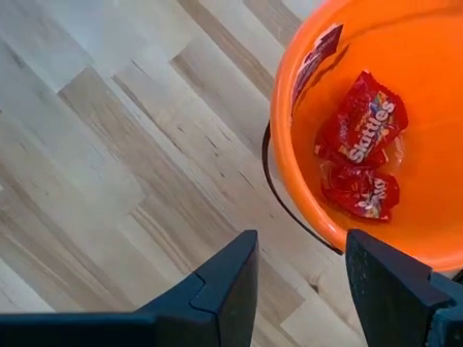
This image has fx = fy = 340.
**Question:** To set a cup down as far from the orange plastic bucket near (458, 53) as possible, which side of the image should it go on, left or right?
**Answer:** left

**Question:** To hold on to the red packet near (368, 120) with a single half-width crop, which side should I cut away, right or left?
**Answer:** left

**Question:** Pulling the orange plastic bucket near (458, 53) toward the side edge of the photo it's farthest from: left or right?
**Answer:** left

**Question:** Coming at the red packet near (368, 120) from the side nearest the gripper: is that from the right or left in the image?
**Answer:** left

